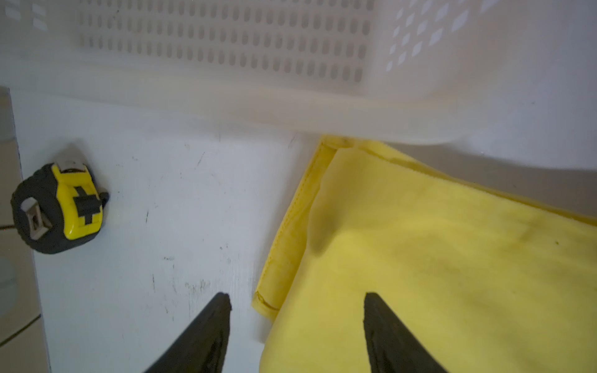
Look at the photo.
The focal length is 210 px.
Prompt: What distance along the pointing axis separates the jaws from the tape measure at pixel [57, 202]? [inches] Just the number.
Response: 3.8

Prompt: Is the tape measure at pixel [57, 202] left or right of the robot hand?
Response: left

